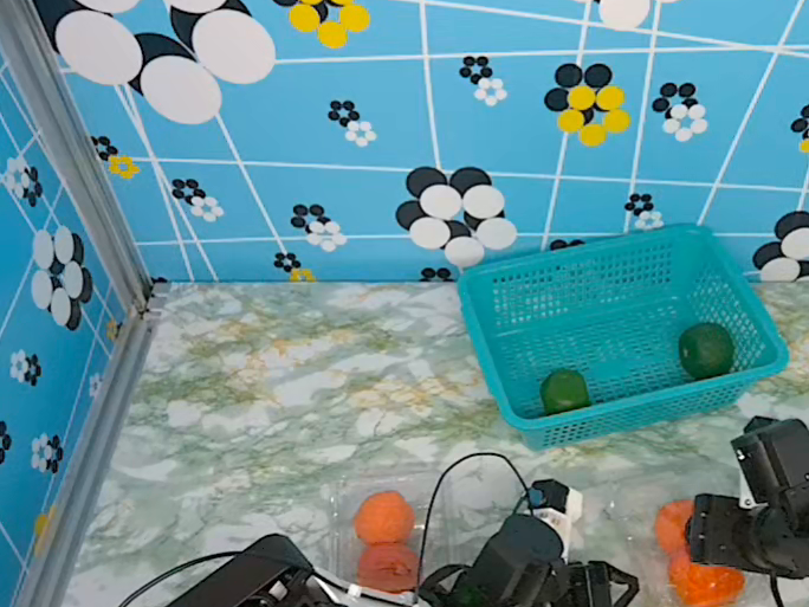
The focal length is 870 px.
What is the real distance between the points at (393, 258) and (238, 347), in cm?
24.5
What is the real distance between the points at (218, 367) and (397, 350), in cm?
23.7
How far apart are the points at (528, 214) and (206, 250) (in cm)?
45.5
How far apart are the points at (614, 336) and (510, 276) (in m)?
0.166
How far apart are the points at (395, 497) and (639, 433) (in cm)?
31.5
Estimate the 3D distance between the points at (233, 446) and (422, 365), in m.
0.259
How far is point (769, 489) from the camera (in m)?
0.729
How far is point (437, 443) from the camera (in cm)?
107.1
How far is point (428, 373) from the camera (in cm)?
113.7
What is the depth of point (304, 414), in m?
1.098
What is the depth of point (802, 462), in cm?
71.5
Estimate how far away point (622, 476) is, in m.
1.042
